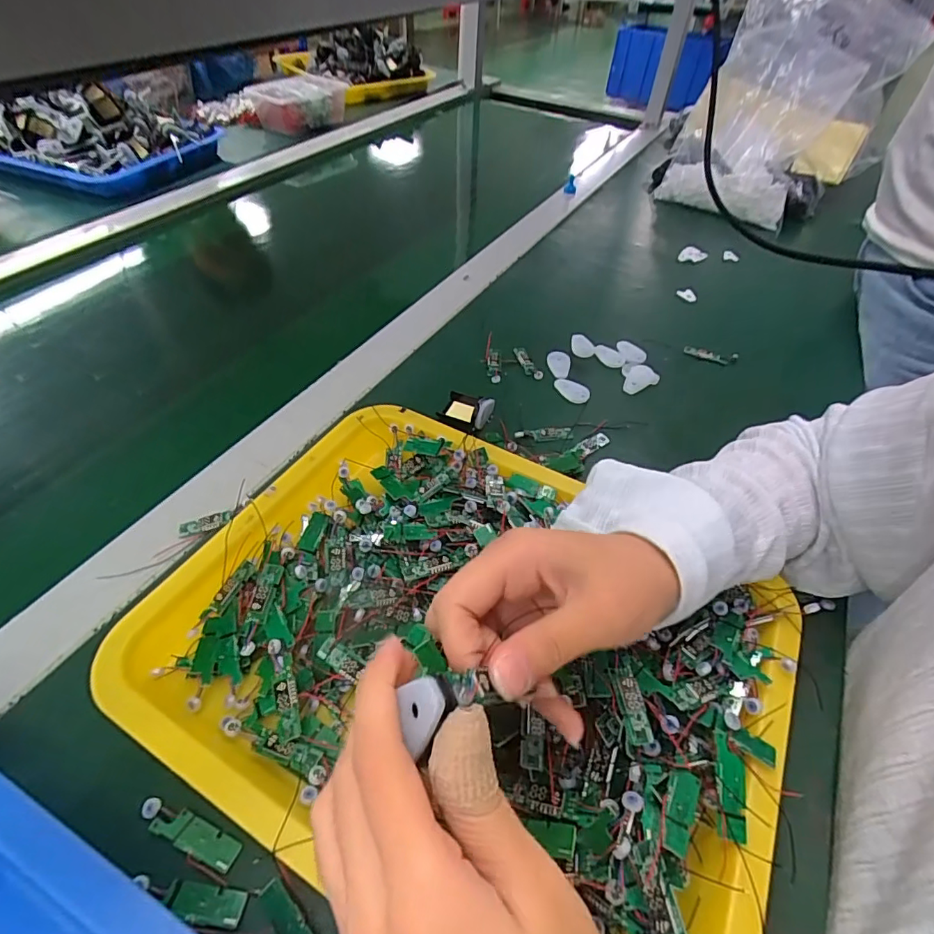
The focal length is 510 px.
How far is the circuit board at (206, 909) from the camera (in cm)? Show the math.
Edge pixels: (164, 899), (244, 913)
True size ≈ 3.5 cm
Size in pixels = √((244 − 164)² + (913 − 899)²) = 81 px
Distance = focal length × true size / size in pixels = 510 × 3.5 / 81 = 22.0 cm
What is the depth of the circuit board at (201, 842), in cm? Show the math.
Edge pixels: (154, 817), (233, 865)
True size ≈ 4.3 cm
Size in pixels = √((233 − 154)² + (865 − 817)²) = 92 px
Distance = focal length × true size / size in pixels = 510 × 4.3 / 92 = 23.8 cm
